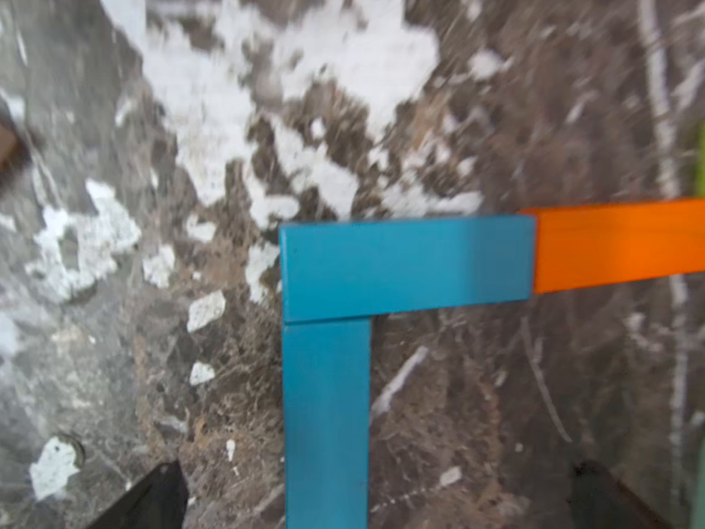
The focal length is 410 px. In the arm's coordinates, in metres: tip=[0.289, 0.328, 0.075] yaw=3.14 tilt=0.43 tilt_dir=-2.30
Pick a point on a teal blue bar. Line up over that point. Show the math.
Teal blue bar: pixel (326, 348)
Going straight down, the gripper lands at: (340, 394)
Error right in the image ≈ -0.004 m
Error up in the image ≈ 0.016 m
Image right, in the arm's axes = (cos(yaw), sin(yaw)) = (cos(3.14), sin(3.14)) = (-1.000, 0.002)
Image up, in the arm's axes = (-sin(yaw), cos(yaw)) = (-0.002, -1.000)
Move = error right * image right + error up * image up = -0.004 * (-1.000, 0.002) + 0.016 * (-0.002, -1.000) = (0.004, -0.016) m
Target = tip + move = (0.289, 0.328) + (0.004, -0.016) = (0.293, 0.312) m
Length of the move = sqrt(0.004^2 + (-0.016)^2) = 0.016 m
Lined up already (within 0.02 m)? 0.016 < 0.02, so yes
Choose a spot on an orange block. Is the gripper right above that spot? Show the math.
Orange block: pixel (598, 243)
Going straight down, the gripper lands at: (340, 394)
Error right in the image ≈ 0.099 m
Error up in the image ≈ 0.046 m
Image right, in the arm's axes = (cos(yaw), sin(yaw)) = (cos(3.14), sin(3.14)) = (-1.000, 0.002)
Image up, in the arm's axes = (-sin(yaw), cos(yaw)) = (-0.002, -1.000)
Move = error right * image right + error up * image up = 0.099 * (-1.000, 0.002) + 0.046 * (-0.002, -1.000) = (-0.099, -0.046) m
Target = tip + move = (0.289, 0.328) + (-0.099, -0.046) = (0.190, 0.282) m
Length of the move = sqrt((-0.099)^2 + (-0.046)^2) = 0.109 m
Lined up (within 0.02 m)? 0.109 >= 0.02, so no
